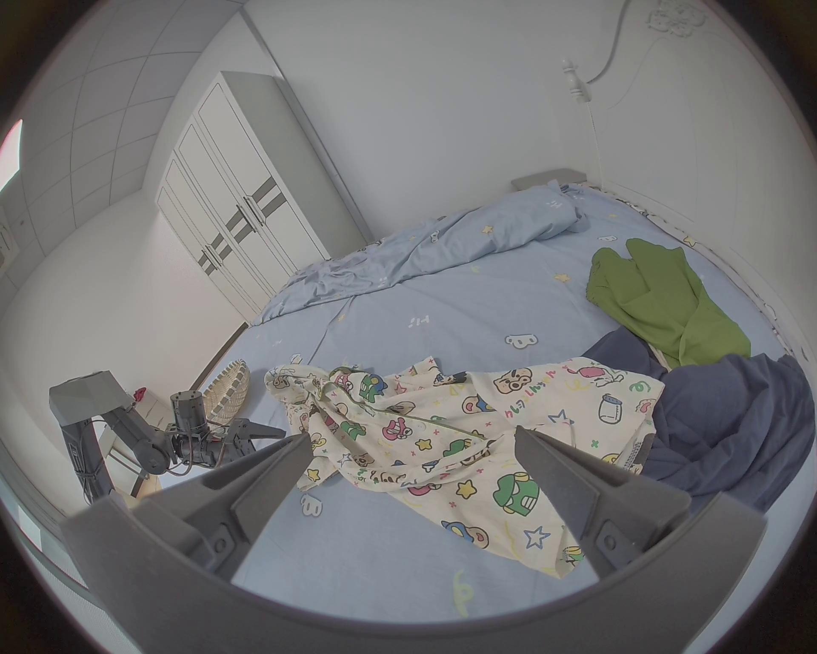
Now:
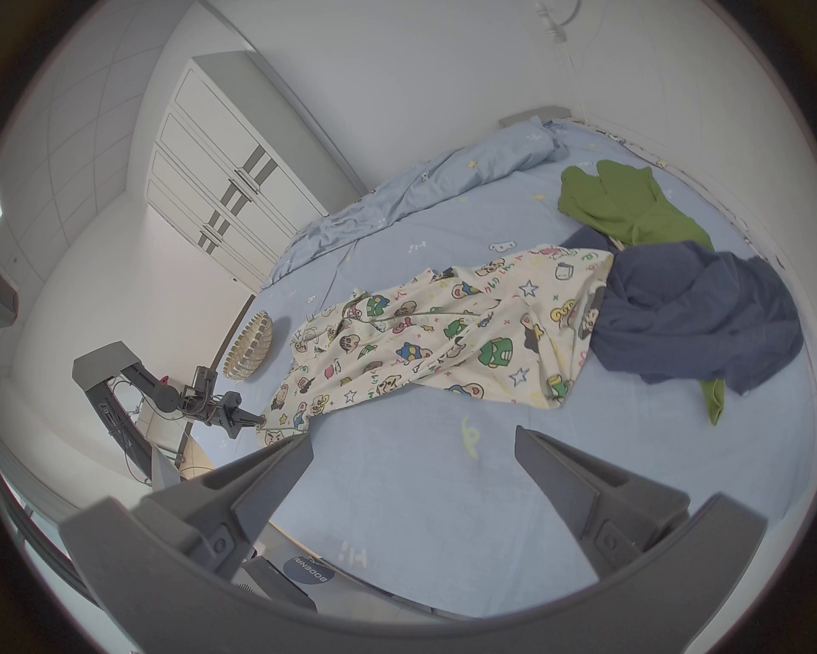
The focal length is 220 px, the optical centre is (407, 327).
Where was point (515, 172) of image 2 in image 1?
[532, 242]
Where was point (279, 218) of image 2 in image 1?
[281, 253]
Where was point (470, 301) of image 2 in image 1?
[482, 419]
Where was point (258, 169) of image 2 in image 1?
[267, 200]
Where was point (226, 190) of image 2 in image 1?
[232, 215]
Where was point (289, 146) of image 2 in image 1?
[301, 181]
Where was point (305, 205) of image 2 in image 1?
[308, 246]
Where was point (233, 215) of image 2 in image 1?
[236, 242]
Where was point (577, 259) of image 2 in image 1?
[624, 390]
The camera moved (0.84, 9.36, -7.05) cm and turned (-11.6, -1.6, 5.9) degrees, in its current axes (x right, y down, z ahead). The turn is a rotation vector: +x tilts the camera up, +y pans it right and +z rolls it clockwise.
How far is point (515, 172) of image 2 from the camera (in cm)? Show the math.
Match in image 1: (532, 242)
Lens distortion: too large to triangulate
Depth by eye ≈ 54.3 cm
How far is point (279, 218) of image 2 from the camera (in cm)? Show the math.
Match in image 1: (281, 253)
Lens distortion: too large to triangulate
Depth by eye ≈ 137.8 cm
